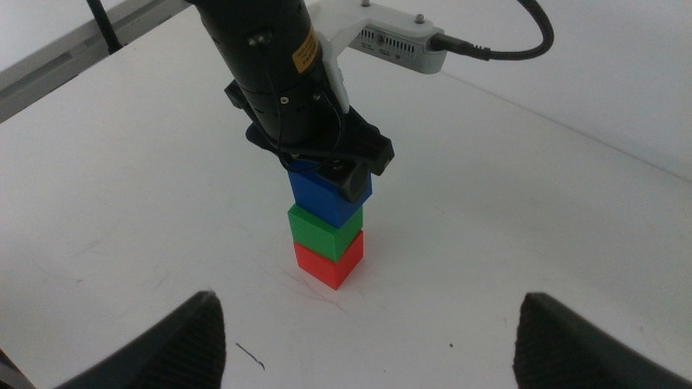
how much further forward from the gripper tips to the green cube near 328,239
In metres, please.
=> approx. 0.293 metres
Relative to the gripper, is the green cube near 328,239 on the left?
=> yes
